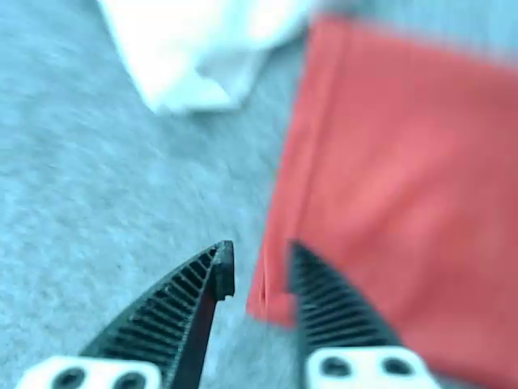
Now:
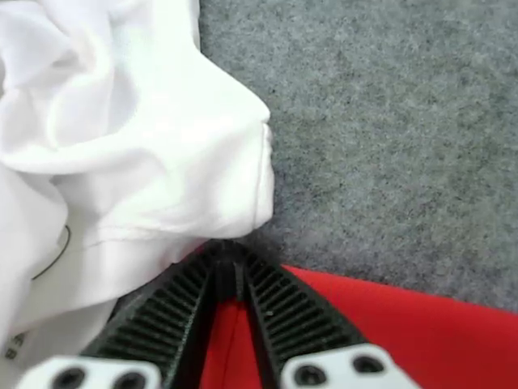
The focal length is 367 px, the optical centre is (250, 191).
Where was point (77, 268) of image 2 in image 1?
[247, 26]
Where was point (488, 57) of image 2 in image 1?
out of view
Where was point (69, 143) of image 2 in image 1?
out of view
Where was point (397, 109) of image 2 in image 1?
out of view
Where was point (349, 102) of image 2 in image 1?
out of view
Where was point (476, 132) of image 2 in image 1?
out of view
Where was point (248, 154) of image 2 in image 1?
out of view
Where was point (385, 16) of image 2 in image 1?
out of view
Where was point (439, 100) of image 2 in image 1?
out of view
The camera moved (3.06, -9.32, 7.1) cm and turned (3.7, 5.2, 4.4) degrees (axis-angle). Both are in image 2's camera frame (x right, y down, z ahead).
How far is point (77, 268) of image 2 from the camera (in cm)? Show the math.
In image 1: (247, 26)
Lens distortion: small
Corrected for the turn = (247, 26) rotated by (-3.7, -5.2, -4.4) degrees = (203, 55)
Shift in y = 55 - 268 = -213 px
Pixels from centre = 55 - 191 = -136 px
Depth = (focal length * move down - pixels from centre * move ahead) / shift = (367 * (-9.32) - (-136) * 7.1) / (-213) = (-3420.44 - (-965.6)) / (-213) = -2454.84 / (-213) = 11.5 cm
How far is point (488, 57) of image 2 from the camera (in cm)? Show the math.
In image 1: out of view, so can't triangulate
Estimated depth ~ 14.9 cm
